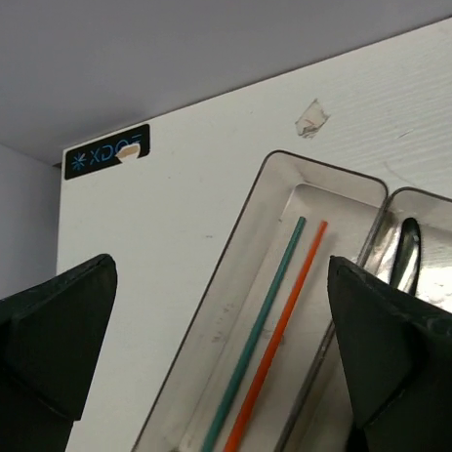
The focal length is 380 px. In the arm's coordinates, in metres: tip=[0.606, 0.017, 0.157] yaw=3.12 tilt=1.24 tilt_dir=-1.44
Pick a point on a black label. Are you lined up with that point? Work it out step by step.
Black label: pixel (95, 156)
Where the gripper would land if lowered vertically: (303, 302)
Gap right in the image ≈ -0.207 m
Gap up in the image ≈ 0.155 m
Image right, in the arm's axes = (cos(yaw), sin(yaw)) = (cos(3.12), sin(3.12)) = (-1.000, 0.022)
Image up, in the arm's axes = (-sin(yaw), cos(yaw)) = (-0.022, -1.000)
Move = gap right × image right + gap up × image up = -0.207 × (-1.000, 0.022) + 0.155 × (-0.022, -1.000) = (0.204, -0.160) m
Goal = tip + move = (0.606, 0.017) + (0.204, -0.160) = (0.810, -0.143) m
Length of the move = √(0.204² + (-0.160)²) = 0.259 m
Lined up (within 0.02 m)? 0.259 ≥ 0.02, so no
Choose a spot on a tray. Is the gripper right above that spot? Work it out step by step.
Tray: pixel (294, 187)
Where the gripper would land if lowered vertically: (303, 302)
Gap right in the image ≈ -0.002 m
Gap up in the image ≈ 0.085 m
Image right, in the arm's axes = (cos(yaw), sin(yaw)) = (cos(3.12), sin(3.12)) = (-1.000, 0.022)
Image up, in the arm's axes = (-sin(yaw), cos(yaw)) = (-0.022, -1.000)
Move = gap right × image right + gap up × image up = -0.002 × (-1.000, 0.022) + 0.085 × (-0.022, -1.000) = (0.000, -0.085) m
Goal = tip + move = (0.606, 0.017) + (0.000, -0.085) = (0.606, -0.068) m
Length of the move = √(0.000² + (-0.085)²) = 0.085 m
Lined up (within 0.02 m)? 0.085 ≥ 0.02, so no
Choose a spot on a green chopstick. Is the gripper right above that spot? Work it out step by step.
Green chopstick: pixel (225, 407)
Where the gripper would land if lowered vertically: (303, 302)
Gap right in the image ≈ -0.061 m
Gap up in the image ≈ -0.071 m
Image right, in the arm's axes = (cos(yaw), sin(yaw)) = (cos(3.12), sin(3.12)) = (-1.000, 0.022)
Image up, in the arm's axes = (-sin(yaw), cos(yaw)) = (-0.022, -1.000)
Move = gap right × image right + gap up × image up = -0.061 × (-1.000, 0.022) + (-0.071) × (-0.022, -1.000) = (0.063, 0.070) m
Goal = tip + move = (0.606, 0.017) + (0.063, 0.070) = (0.669, 0.087) m
Length of the move = √(0.063² + 0.070²) = 0.094 m
Lined up (within 0.02 m)? 0.094 ≥ 0.02, so no
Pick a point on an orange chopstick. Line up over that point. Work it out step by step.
Orange chopstick: pixel (242, 420)
Where the gripper would land if lowered vertically: (303, 302)
Gap right in the image ≈ -0.048 m
Gap up in the image ≈ -0.079 m
Image right, in the arm's axes = (cos(yaw), sin(yaw)) = (cos(3.12), sin(3.12)) = (-1.000, 0.022)
Image up, in the arm's axes = (-sin(yaw), cos(yaw)) = (-0.022, -1.000)
Move = gap right × image right + gap up × image up = -0.048 × (-1.000, 0.022) + (-0.079) × (-0.022, -1.000) = (0.050, 0.078) m
Goal = tip + move = (0.606, 0.017) + (0.050, 0.078) = (0.656, 0.095) m
Length of the move = √(0.050² + 0.078²) = 0.093 m
Lined up already (within 0.02 m)? 0.093 ≥ 0.02, so no
